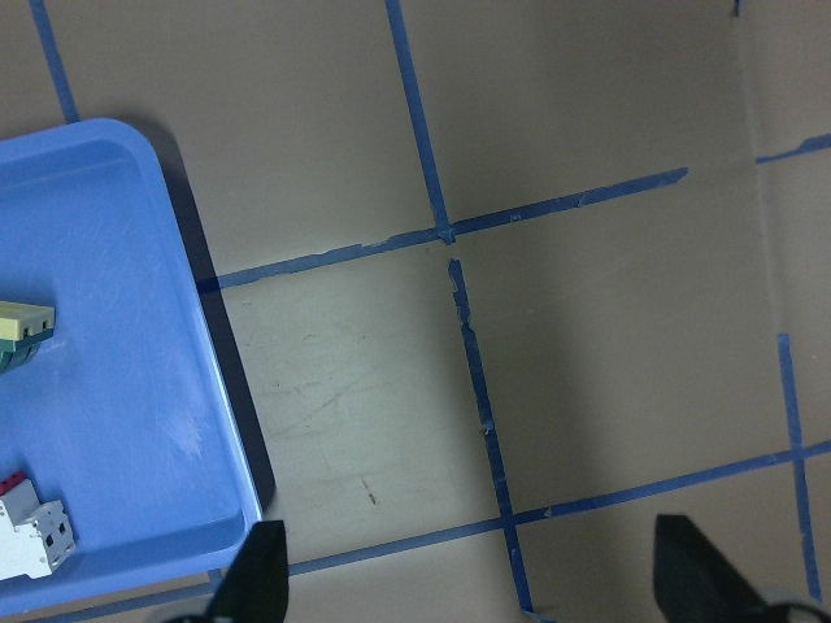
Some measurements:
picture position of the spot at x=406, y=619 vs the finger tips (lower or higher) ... Lower.
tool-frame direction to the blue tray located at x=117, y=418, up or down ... Down.
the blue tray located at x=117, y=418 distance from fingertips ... 38.9 cm.
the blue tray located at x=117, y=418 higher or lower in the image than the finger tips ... Higher.
